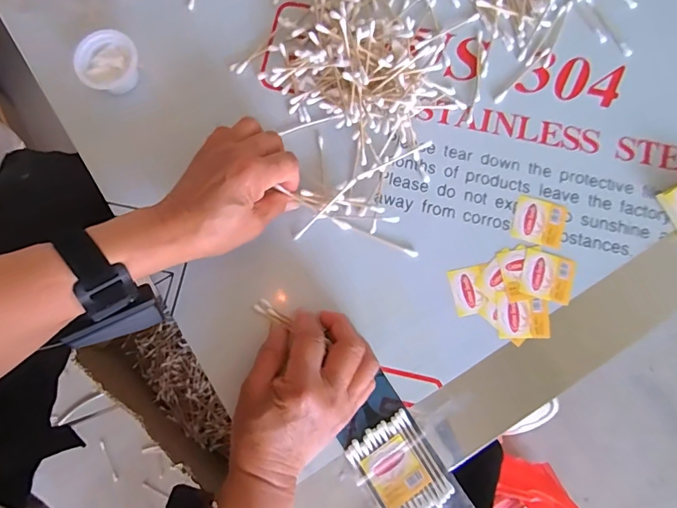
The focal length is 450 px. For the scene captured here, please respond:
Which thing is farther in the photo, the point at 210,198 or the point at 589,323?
the point at 589,323

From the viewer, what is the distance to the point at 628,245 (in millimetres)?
397

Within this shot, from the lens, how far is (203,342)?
14.54 inches

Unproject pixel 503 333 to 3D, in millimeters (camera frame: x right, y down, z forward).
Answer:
(138, 66, 381)

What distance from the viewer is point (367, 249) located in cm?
38.9

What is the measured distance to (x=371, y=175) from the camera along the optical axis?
39.2cm

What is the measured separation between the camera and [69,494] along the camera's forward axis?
2.484 feet

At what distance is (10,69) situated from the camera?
816 millimetres

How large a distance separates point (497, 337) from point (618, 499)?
64.0 cm

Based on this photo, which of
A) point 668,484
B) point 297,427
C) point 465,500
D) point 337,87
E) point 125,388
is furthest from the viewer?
point 668,484

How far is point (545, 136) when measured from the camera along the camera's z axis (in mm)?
413

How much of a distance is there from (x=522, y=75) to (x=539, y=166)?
8.9cm

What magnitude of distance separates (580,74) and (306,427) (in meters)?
0.394

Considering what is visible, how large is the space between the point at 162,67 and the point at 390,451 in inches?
15.63

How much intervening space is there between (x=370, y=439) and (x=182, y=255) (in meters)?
0.207

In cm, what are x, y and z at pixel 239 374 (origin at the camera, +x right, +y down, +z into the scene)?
(-8.0, 9.8, 36.0)

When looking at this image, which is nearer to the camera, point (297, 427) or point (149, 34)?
point (297, 427)

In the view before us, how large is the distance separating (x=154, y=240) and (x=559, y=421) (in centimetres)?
75.8

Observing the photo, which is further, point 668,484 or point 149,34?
point 668,484

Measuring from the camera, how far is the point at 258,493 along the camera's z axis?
0.305 meters

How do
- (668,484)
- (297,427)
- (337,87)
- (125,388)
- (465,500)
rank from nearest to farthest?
(297,427)
(465,500)
(337,87)
(125,388)
(668,484)

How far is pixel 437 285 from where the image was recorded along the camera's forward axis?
38.8 centimetres

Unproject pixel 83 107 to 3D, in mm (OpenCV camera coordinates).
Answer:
(-241, -139, 417)
